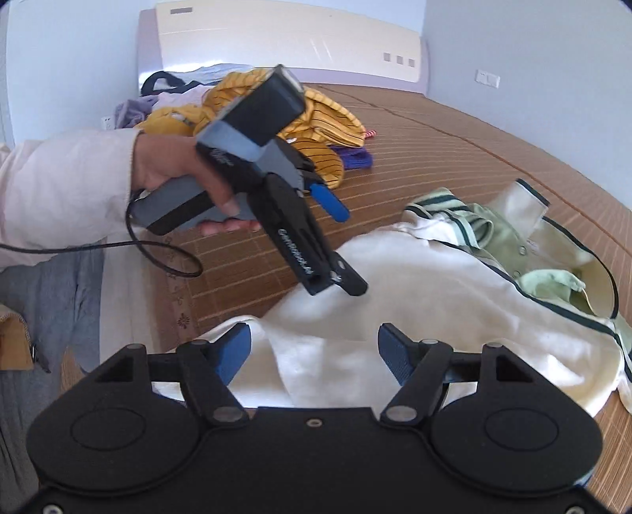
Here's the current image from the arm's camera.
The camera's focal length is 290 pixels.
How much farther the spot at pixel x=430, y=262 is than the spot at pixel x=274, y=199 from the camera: 0.085 m.
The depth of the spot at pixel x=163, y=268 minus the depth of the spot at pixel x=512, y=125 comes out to -1.086 m.
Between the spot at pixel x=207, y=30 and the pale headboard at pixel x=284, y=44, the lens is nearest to the spot at pixel x=207, y=30.
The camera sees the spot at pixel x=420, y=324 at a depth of 0.203 m.
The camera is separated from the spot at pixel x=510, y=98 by 1.301 m.
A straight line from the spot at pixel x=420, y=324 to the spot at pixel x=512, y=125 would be 1.848 m long.
